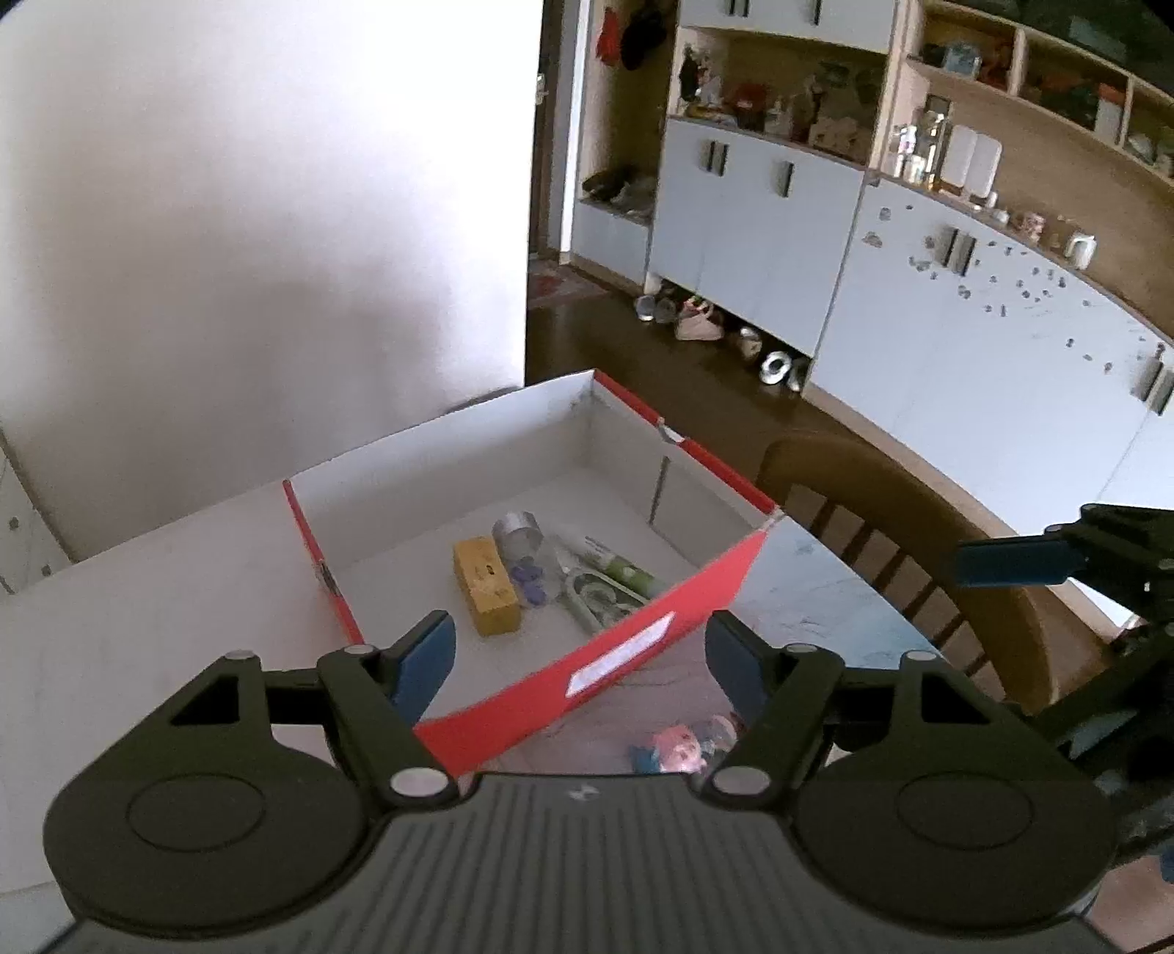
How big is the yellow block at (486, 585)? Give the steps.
Physical size ~ 7.8 cm
Endpoints: (469, 539), (504, 633)
Size in the image = sqrt((504 - 469)**2 + (633 - 539)**2) = 100 px
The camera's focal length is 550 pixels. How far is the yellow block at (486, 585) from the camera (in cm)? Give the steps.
Depth = focal length * physical size / size in the image = 550 * 7.8 / 100 = 42.9 cm
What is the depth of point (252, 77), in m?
0.635
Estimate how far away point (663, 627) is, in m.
0.352
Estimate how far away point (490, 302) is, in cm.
129.4
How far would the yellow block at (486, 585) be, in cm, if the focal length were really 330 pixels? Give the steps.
Depth = focal length * physical size / size in the image = 330 * 7.8 / 100 = 25.7 cm
